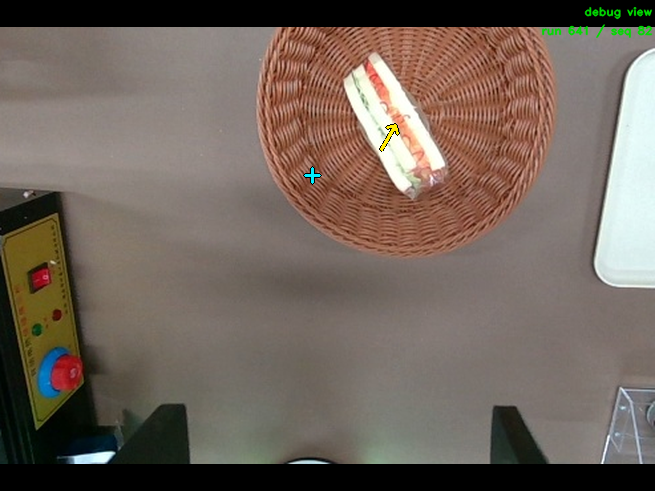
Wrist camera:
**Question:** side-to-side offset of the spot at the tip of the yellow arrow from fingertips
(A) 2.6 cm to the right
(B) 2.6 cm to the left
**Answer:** A

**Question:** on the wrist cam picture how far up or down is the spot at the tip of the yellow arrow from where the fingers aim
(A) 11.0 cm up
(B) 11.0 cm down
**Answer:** A

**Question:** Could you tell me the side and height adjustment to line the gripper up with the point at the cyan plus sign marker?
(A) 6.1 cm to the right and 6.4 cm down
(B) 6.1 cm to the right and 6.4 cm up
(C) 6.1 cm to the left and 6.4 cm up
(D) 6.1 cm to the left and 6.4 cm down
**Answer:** C

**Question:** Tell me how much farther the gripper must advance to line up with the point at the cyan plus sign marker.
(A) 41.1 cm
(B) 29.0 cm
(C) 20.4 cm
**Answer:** A

